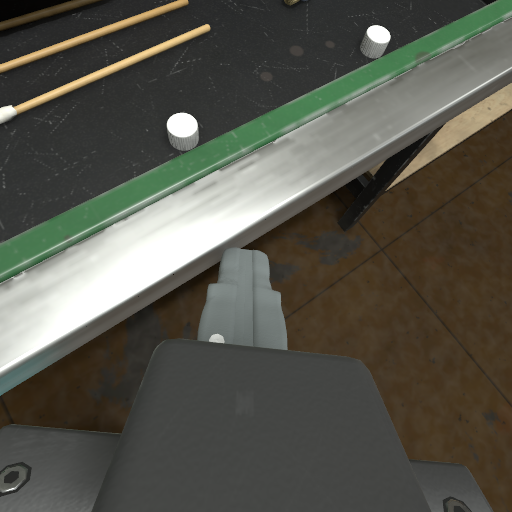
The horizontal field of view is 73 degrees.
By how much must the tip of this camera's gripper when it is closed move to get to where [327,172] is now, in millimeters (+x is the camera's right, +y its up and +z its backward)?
(43, 47, -9)

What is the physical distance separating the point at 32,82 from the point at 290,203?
9.36 inches

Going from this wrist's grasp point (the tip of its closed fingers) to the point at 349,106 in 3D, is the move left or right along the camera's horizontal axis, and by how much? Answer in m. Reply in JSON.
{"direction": "right", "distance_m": 0.058}

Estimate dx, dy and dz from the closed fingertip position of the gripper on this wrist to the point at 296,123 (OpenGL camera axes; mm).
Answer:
(27, 74, -15)

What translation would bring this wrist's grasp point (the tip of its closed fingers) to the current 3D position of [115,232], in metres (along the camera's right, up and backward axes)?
(-0.056, 0.015, 0.015)

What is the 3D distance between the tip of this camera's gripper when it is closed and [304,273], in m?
1.00

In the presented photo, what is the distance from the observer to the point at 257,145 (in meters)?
0.18

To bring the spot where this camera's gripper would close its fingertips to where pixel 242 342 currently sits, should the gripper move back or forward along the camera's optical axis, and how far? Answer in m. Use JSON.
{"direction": "back", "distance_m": 0.067}

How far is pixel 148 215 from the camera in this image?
0.16 metres

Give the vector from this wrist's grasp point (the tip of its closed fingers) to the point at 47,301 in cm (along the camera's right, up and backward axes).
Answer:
(-7.9, -1.4, 2.8)

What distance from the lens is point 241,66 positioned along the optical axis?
0.30m

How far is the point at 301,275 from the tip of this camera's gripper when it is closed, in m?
0.99

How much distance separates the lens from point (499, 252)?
1.26 m

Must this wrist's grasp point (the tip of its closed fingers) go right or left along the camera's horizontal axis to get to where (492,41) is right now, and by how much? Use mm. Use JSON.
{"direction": "right", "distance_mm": 162}

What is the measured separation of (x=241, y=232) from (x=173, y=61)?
0.682ft

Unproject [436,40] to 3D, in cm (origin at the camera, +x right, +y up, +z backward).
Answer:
(11.4, 13.6, -21.8)

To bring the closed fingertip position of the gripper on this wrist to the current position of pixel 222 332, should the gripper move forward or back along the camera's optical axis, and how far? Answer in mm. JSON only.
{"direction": "back", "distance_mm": 66}

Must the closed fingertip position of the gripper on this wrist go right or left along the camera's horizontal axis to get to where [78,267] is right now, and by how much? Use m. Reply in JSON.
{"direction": "left", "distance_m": 0.069}

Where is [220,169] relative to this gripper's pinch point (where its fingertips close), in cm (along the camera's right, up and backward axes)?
(-1.2, 4.7, -0.2)

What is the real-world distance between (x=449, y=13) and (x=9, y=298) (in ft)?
1.48
